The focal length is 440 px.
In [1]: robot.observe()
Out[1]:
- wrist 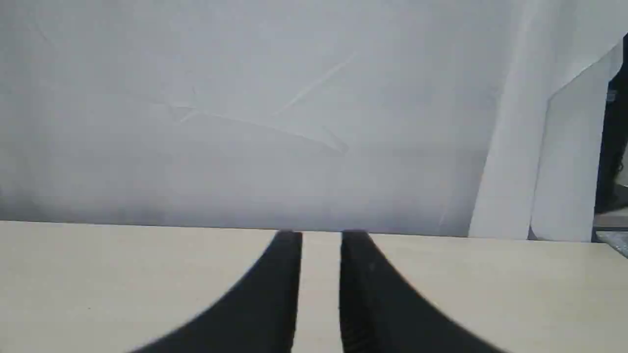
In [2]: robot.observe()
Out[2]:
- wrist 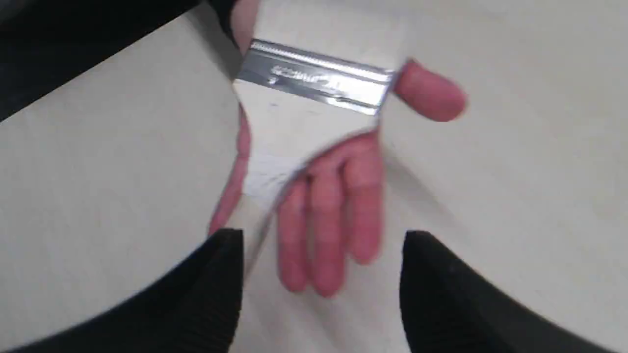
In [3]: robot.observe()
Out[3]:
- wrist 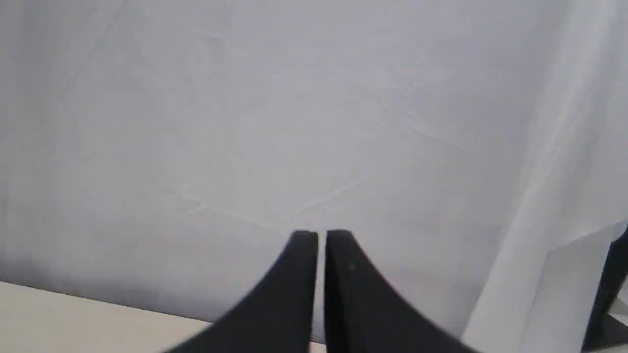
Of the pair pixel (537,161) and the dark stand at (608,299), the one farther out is the dark stand at (608,299).
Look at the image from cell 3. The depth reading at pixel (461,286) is 67.8 centimetres.
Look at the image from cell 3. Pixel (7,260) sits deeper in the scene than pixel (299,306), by 67.4 centimetres.
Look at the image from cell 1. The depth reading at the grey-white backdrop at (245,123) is 68.5 centimetres.
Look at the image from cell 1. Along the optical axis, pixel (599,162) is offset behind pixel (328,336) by 20.3 centimetres.
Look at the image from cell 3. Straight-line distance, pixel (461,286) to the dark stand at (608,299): 24.2 centimetres.
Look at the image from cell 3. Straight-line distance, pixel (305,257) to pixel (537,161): 59.1 centimetres.
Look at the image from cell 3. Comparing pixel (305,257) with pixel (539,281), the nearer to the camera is pixel (305,257).
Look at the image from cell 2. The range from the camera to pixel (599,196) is 33.9 centimetres.
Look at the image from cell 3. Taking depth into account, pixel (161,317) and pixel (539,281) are 56.7 centimetres apart.
